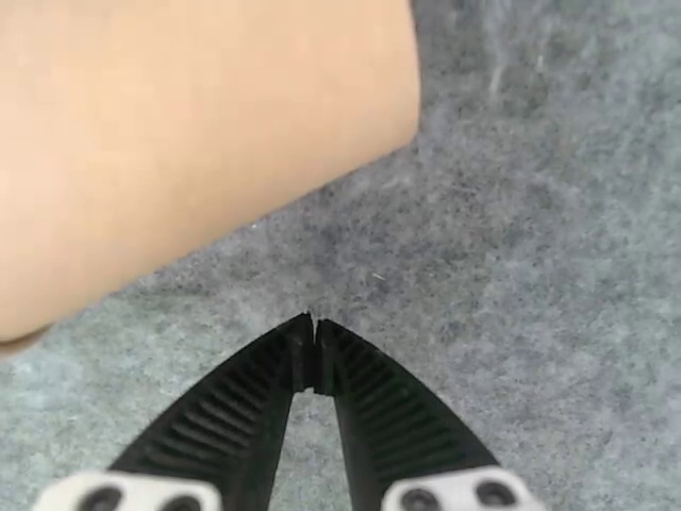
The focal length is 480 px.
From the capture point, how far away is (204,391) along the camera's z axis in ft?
0.320

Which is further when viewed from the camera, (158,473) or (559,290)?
(559,290)

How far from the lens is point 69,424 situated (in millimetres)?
143

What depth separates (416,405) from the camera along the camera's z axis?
3.80 inches

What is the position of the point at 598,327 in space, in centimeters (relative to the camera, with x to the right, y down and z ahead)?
(7.3, 2.1, 14.1)

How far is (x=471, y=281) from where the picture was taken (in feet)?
0.450

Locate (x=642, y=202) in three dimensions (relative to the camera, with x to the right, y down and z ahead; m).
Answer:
(0.080, -0.015, 0.133)

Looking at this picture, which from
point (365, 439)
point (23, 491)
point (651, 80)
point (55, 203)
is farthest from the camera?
point (23, 491)

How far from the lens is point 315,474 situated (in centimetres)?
15.0

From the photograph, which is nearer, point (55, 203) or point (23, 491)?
point (55, 203)

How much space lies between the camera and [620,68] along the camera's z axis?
12.4 cm

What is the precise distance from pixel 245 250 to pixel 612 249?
0.103 metres

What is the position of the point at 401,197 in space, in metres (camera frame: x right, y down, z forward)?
(0.014, -0.016, 0.131)

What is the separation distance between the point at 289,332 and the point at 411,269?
1.56 inches

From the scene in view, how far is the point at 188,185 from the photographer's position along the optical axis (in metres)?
0.075

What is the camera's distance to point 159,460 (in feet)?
0.265

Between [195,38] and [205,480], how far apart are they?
67mm

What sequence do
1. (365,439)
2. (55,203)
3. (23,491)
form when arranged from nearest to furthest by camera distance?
(55,203)
(365,439)
(23,491)

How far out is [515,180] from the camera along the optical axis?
0.131 m

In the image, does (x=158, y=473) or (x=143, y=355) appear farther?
(x=143, y=355)

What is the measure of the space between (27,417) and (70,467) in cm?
2.0

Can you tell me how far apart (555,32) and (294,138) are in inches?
3.27

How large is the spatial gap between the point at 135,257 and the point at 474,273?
0.090 metres
